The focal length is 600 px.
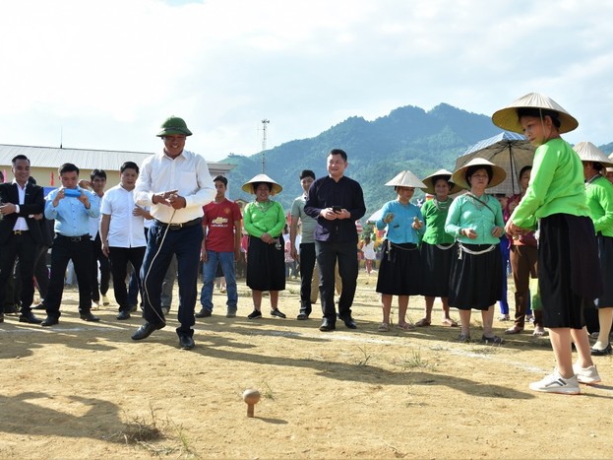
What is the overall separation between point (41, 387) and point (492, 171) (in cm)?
506

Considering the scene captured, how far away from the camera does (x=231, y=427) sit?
3.47 m

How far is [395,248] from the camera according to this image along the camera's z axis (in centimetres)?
794

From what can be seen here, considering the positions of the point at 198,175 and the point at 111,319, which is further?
the point at 111,319

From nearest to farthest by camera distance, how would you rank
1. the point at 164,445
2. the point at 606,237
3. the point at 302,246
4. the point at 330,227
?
the point at 164,445
the point at 606,237
the point at 330,227
the point at 302,246

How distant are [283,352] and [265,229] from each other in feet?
11.4

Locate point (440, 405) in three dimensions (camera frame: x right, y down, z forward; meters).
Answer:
(0.87, 1.14, 3.96)

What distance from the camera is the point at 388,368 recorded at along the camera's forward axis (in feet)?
16.9

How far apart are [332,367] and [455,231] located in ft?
7.56

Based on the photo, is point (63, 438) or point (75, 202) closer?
point (63, 438)

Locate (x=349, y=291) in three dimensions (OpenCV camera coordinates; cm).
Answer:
(56, 79, 785)

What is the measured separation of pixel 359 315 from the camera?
377 inches

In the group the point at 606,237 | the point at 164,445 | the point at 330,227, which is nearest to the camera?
the point at 164,445

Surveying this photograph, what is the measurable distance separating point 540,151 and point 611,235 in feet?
6.44

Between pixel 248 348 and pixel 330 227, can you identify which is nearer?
pixel 248 348

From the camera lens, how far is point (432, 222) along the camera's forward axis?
7945mm

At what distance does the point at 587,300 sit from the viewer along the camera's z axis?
4620 mm

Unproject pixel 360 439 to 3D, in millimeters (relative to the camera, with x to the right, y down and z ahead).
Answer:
(291, 1127, 3257)

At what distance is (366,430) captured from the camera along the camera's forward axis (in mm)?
3416

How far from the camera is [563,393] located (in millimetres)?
4310

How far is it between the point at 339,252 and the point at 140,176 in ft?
9.08

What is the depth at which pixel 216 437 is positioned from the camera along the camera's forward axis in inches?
130

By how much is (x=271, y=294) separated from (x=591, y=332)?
15.0ft
